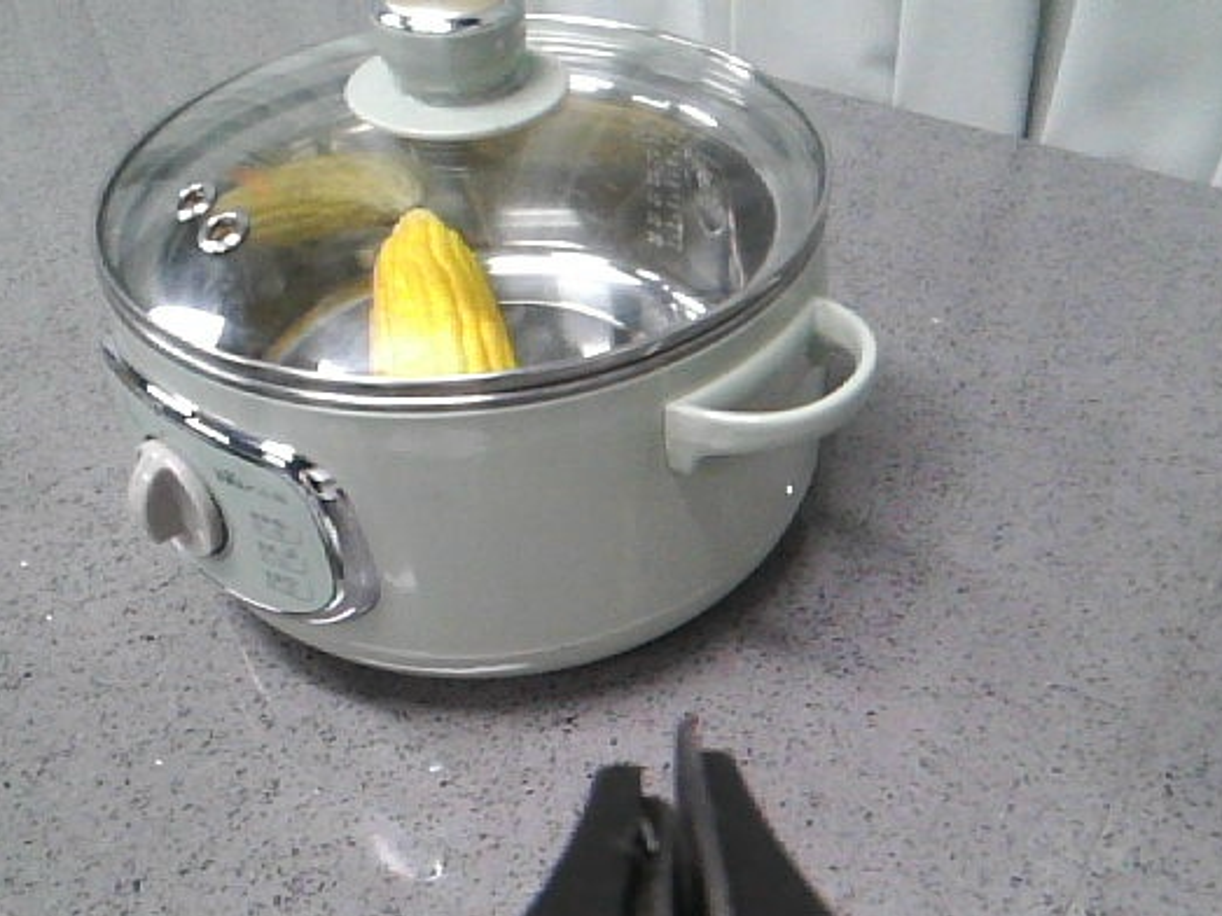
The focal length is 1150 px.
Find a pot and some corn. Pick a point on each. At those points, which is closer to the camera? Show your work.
Pot: pixel (538, 515), depth ≈ 33.1 cm
Corn: pixel (438, 325), depth ≈ 39.8 cm
Comparison: 33.1 < 39.8
Closer to the camera: pot
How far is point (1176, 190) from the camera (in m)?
0.639
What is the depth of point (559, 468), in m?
0.322
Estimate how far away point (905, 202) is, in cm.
63.8
